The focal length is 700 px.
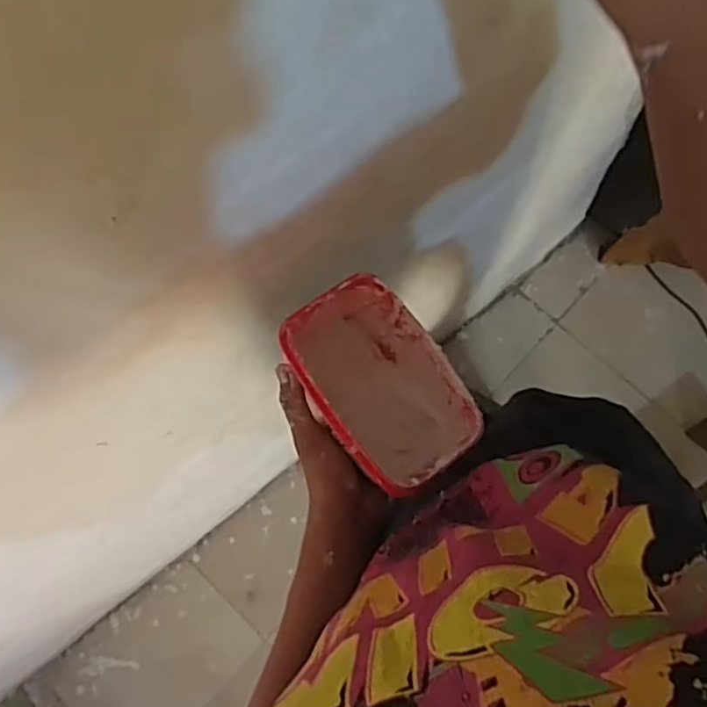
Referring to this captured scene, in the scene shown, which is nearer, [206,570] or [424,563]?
[424,563]

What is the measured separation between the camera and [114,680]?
78.33 inches

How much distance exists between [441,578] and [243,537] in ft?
5.413

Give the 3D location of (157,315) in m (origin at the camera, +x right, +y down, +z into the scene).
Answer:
(-0.144, -0.028, 0.514)

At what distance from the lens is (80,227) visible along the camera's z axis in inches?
14.84

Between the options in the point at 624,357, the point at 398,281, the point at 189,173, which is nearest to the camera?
the point at 189,173

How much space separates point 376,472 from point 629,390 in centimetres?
145.3

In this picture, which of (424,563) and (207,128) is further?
(424,563)

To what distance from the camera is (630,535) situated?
34.7 cm

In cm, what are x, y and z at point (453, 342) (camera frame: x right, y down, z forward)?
(26.4, -3.0, 185.0)

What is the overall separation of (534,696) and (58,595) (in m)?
1.867

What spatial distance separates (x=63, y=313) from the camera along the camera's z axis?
17.13 inches

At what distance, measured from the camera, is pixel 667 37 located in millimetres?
194

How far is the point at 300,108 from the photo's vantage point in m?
0.421

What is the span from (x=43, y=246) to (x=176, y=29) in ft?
0.461

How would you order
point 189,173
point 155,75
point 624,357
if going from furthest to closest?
point 624,357 → point 189,173 → point 155,75

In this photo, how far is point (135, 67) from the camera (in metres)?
0.301

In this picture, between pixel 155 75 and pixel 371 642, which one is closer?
pixel 155 75

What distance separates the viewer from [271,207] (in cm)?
51.9

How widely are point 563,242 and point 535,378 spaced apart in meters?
0.368

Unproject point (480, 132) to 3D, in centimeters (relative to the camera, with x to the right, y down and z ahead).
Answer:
(13.1, -22.8, 72.2)

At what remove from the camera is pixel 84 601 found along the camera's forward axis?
191.2 centimetres

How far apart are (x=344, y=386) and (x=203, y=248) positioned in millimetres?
183
